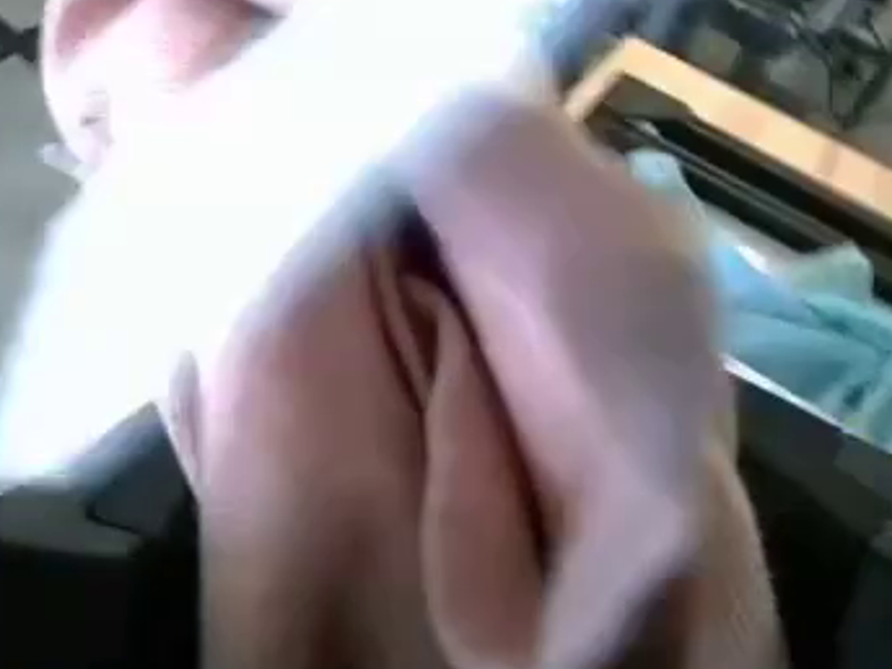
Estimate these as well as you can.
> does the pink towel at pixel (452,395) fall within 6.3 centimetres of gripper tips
yes
